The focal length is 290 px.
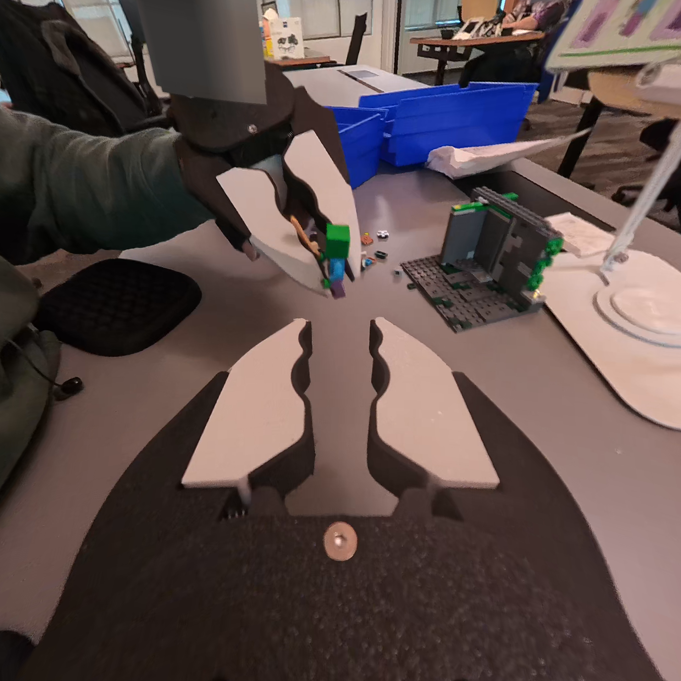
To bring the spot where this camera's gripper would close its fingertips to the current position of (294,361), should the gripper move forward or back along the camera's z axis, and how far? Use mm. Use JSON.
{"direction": "back", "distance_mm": 46}

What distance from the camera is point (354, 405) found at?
9.15 inches

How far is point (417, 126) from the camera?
1.702ft

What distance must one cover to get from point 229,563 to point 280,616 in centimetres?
1.1

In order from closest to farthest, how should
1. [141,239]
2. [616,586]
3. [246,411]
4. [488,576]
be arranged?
[488,576] < [246,411] < [616,586] < [141,239]

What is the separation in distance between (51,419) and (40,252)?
198 mm

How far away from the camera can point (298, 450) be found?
0.070 metres

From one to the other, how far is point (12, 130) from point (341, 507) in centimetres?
42.9

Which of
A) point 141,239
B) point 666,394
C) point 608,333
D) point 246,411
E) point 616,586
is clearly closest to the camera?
point 246,411

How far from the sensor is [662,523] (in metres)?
0.169

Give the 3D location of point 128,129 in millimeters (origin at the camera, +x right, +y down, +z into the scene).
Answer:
(-702, -699, 949)

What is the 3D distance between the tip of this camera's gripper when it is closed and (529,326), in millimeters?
231

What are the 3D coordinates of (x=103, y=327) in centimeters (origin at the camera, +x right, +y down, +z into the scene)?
(-23.5, -1.3, 28.3)

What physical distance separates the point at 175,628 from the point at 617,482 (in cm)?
25.5

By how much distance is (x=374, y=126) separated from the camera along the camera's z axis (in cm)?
49.5

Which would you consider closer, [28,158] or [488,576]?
[488,576]

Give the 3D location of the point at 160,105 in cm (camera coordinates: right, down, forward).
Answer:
(-225.3, -294.0, 356.9)

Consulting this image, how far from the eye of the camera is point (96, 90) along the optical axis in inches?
41.46

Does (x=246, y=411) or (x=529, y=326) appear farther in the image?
(x=529, y=326)

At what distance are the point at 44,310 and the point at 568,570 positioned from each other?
0.442m

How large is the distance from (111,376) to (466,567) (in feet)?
1.049

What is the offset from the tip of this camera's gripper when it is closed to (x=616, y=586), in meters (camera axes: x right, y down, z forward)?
(0.147, 0.139, 0.008)

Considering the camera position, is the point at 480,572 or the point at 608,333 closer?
the point at 480,572

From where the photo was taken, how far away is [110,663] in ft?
0.123

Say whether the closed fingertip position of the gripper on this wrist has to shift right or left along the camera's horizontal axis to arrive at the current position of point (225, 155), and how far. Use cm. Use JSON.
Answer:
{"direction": "left", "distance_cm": 6.9}

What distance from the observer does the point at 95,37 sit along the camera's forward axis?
14.363 feet

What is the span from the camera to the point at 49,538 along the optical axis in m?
0.179
